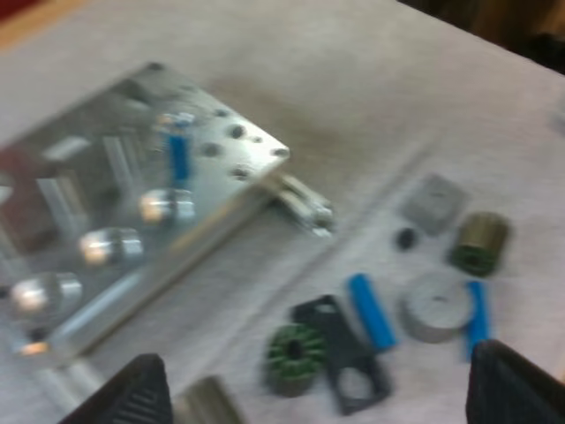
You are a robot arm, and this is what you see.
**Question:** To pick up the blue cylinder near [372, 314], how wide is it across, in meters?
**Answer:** 0.018 m or so.

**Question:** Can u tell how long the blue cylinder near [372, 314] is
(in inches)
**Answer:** I make the blue cylinder near [372, 314] about 2.5 in.

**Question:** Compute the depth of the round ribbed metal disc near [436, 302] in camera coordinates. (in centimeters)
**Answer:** It's roughly 39.8 cm from the lens.

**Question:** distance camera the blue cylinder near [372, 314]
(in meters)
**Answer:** Around 0.402 m.

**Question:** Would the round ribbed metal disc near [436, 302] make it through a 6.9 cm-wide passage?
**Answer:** yes

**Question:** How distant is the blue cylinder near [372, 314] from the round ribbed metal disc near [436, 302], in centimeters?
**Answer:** It comes to 4.8 cm.

